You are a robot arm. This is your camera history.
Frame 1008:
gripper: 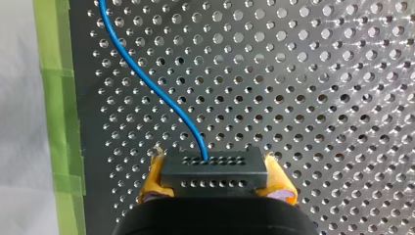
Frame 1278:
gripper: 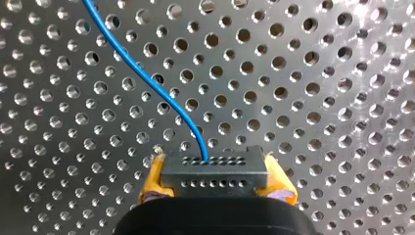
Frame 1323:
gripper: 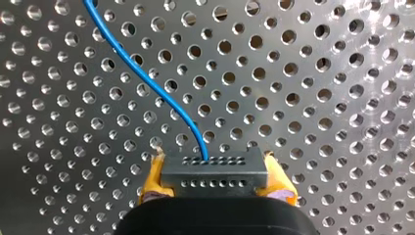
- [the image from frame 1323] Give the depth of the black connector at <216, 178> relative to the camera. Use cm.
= 11.2
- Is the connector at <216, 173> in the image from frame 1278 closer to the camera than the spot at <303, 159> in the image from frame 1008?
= Yep
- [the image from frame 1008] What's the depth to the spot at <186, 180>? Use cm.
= 11.3
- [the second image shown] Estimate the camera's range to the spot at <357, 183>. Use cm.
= 21.6
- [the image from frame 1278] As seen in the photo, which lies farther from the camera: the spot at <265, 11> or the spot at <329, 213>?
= spot at <329, 213>
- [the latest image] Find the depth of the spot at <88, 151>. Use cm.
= 22.7
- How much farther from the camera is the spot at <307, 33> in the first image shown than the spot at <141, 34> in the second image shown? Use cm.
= 8.6
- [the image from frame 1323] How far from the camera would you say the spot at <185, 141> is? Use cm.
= 21.9
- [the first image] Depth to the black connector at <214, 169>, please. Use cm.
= 11.3
